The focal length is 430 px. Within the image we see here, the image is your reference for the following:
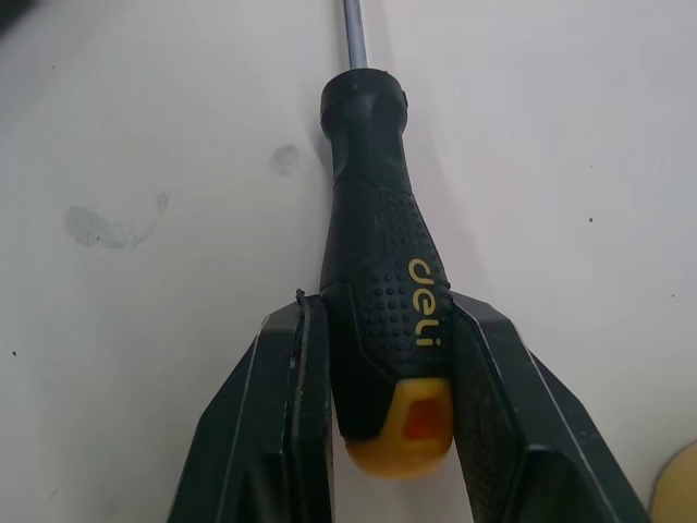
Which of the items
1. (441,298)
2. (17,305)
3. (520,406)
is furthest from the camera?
(17,305)

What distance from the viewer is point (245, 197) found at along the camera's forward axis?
112 mm

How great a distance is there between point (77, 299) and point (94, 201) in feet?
0.087

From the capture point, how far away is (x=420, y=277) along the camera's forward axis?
82 mm

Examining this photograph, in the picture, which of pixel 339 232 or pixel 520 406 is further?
pixel 339 232

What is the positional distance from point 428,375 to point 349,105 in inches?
2.43

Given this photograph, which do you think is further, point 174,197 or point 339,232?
point 174,197

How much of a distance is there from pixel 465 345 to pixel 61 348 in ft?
0.307

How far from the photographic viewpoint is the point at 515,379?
0.063m

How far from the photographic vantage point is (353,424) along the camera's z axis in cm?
8.0

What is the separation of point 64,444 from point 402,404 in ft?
0.252

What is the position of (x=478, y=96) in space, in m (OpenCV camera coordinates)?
(0.036, -0.046, 0.118)

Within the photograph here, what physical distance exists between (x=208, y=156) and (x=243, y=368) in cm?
7.1

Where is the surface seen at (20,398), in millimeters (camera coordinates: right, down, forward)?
(-76, 32, 98)

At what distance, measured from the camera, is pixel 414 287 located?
0.081 meters

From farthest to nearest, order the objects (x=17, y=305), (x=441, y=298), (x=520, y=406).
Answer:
(x=17, y=305), (x=441, y=298), (x=520, y=406)

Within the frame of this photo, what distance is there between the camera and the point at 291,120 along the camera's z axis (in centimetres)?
11.8

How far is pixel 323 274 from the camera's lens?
0.292ft

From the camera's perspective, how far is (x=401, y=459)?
0.076 metres

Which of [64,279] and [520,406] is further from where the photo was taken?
[64,279]

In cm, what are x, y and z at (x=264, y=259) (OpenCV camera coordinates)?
(-2.1, 0.0, 10.7)

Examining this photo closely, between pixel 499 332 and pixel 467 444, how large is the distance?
0.020 meters

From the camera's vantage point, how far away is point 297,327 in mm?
74
